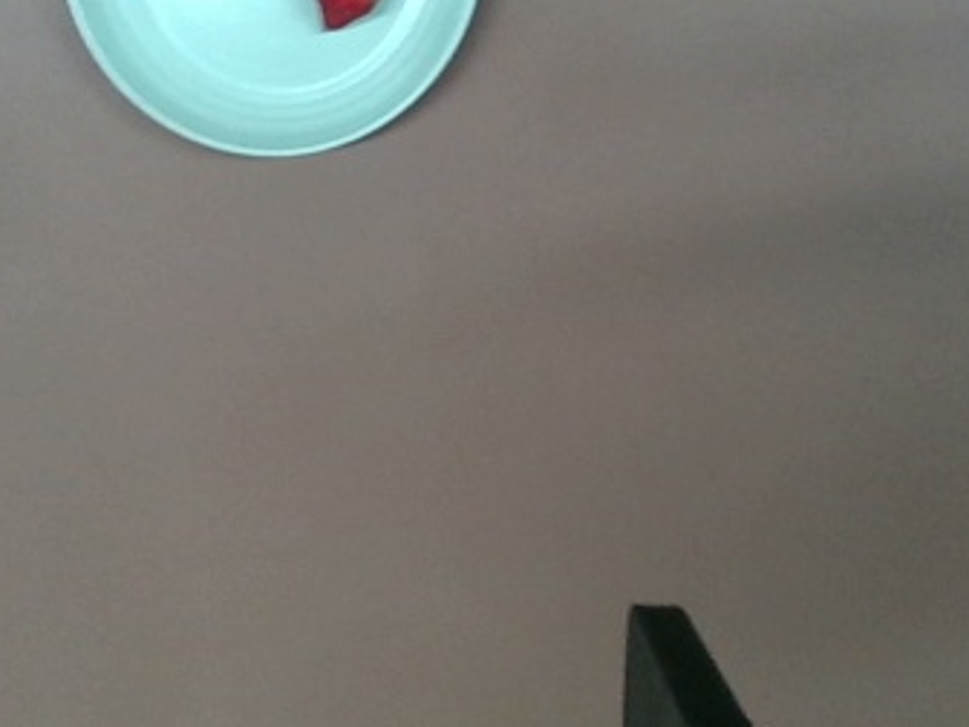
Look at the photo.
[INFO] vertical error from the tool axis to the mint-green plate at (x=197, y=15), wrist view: 14 centimeters up.
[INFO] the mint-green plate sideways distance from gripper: 8 centimeters to the left.
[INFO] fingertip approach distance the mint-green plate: 40 centimeters.
